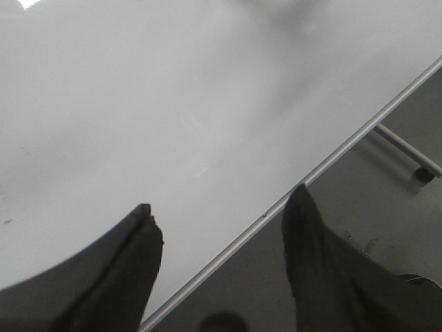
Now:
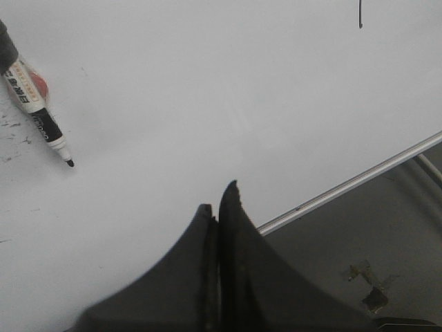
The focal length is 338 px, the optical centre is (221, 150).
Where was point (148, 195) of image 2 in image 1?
hidden
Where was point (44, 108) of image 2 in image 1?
out of view
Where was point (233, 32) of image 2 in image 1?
[162, 77]
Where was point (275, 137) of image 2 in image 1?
[227, 158]
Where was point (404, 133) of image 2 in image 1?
[344, 123]
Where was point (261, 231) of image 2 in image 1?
[235, 245]
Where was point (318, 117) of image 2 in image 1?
[261, 131]
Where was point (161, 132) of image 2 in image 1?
[115, 184]
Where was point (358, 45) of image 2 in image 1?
[282, 59]
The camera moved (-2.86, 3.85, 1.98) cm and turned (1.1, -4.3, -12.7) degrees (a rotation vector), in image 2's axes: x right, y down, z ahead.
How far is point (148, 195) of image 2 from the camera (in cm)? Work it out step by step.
In image 1: hidden, so can't triangulate
Estimated depth ≈ 36.6 cm
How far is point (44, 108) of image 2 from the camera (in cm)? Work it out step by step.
In image 1: out of view, so can't triangulate
Estimated depth ≈ 27.6 cm
